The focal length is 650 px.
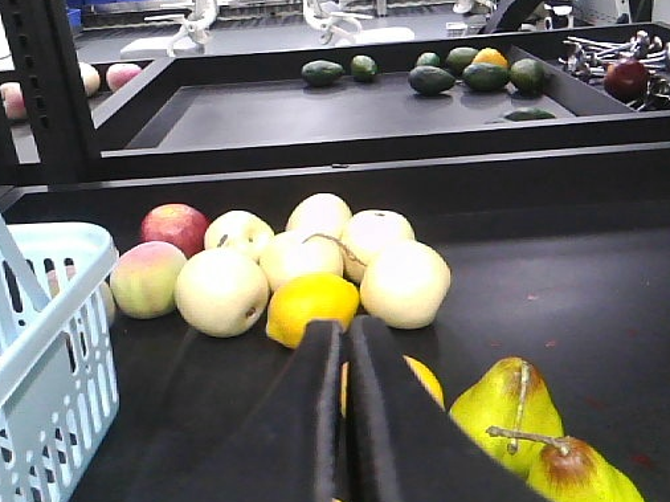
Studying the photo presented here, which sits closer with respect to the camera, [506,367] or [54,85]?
[506,367]

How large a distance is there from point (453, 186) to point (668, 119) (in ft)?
1.089

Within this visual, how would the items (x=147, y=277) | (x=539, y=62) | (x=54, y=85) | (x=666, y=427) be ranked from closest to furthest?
(x=666, y=427) < (x=147, y=277) < (x=54, y=85) < (x=539, y=62)

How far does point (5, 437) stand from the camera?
0.387 meters

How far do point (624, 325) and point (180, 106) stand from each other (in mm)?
1070

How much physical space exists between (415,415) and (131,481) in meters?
0.449

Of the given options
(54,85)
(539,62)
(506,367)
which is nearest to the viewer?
(506,367)

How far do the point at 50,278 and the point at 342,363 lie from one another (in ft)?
1.634

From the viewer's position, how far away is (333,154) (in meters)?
0.913

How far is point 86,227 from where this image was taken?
0.500 meters

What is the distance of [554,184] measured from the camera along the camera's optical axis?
0.821 meters

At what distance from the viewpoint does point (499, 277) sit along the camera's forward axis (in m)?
0.689

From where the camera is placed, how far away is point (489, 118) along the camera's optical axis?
46.30 inches

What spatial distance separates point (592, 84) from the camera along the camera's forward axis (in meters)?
1.288

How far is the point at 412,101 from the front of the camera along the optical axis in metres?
1.322

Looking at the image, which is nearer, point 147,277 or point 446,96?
point 147,277

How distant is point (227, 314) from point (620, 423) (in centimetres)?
33.3

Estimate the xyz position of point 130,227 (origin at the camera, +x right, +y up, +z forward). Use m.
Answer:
(-0.264, 0.031, 0.850)

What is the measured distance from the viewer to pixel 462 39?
5.065ft

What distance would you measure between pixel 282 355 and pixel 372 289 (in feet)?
0.331

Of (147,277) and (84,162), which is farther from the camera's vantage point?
(84,162)

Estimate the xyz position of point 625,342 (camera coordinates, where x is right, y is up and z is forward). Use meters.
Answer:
(0.252, -0.079, 0.577)

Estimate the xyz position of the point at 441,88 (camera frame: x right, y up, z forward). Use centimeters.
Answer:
(22.1, 33.9, 134.1)
